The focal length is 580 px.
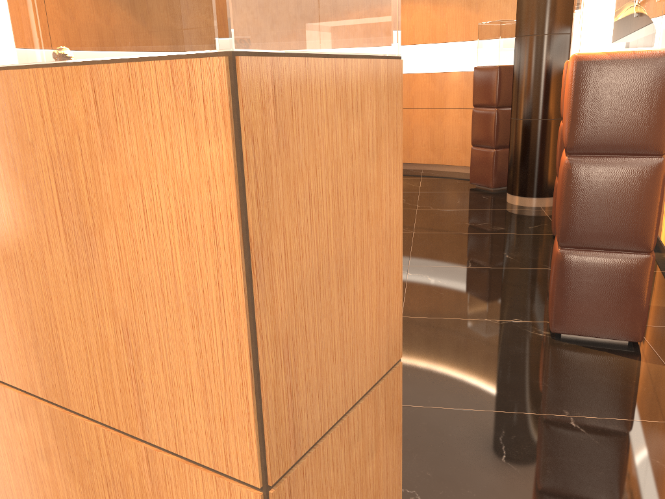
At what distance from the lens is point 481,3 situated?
7.78m

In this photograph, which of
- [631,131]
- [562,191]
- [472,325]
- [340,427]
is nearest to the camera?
[340,427]

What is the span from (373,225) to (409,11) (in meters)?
8.34

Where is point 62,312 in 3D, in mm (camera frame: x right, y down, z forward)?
(-394, 92, 841)

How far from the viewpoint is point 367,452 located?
3.14 ft

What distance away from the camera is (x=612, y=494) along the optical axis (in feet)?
6.58

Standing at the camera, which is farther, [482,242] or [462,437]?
[482,242]

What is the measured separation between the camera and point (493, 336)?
323cm

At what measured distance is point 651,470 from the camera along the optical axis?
2.12 m

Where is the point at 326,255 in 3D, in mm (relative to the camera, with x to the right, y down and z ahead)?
(-7, 8, 764)

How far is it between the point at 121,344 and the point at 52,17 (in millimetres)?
420

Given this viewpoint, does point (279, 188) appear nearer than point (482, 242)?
Yes

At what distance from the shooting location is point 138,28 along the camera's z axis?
62cm

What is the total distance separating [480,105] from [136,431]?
696 cm

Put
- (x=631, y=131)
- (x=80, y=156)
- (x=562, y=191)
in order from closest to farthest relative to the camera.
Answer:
(x=80, y=156), (x=631, y=131), (x=562, y=191)

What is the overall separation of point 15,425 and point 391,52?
0.90 metres

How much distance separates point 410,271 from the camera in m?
4.35

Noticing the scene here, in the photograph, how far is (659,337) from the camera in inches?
124

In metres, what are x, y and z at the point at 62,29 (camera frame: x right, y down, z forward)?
(-0.32, -0.26, 0.69)

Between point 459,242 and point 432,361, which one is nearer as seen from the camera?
point 432,361

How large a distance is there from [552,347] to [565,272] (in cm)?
41

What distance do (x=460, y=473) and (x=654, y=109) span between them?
6.22 ft

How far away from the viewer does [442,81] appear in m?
8.42
